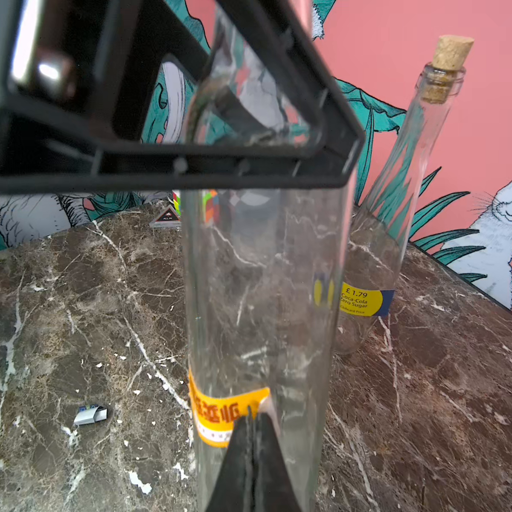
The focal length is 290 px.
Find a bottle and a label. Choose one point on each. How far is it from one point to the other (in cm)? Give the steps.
Bottle: at (434, 91), depth ≈ 20.3 cm
Label: at (362, 303), depth ≈ 32.2 cm
Offset across the image ≈ 15.5 cm
Depth offset = 32.2 - 20.3 = 11.9 cm
Straight-line distance = √(offset across the image² + depth offset²) = √(15.5² + 11.9²) = 19.5 cm
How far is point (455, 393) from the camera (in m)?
0.37
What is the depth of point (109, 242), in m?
0.55
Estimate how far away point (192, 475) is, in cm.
31.0
